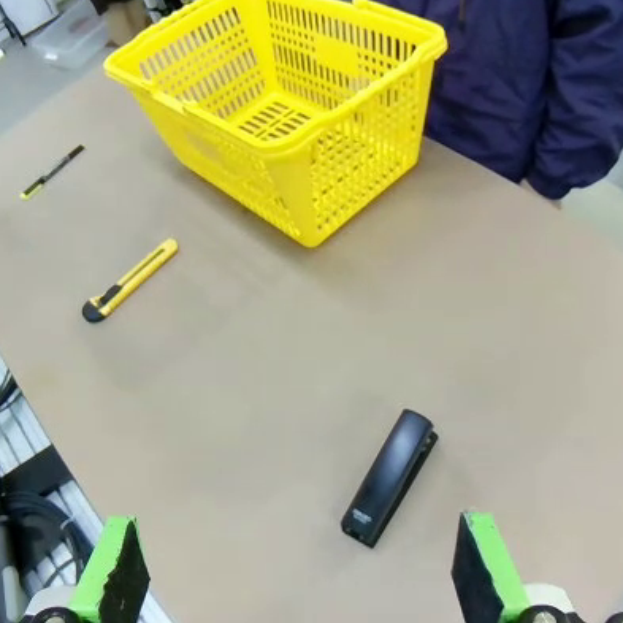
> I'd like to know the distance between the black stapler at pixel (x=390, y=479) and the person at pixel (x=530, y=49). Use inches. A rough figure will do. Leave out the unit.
22
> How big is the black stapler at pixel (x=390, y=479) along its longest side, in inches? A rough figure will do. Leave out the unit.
5
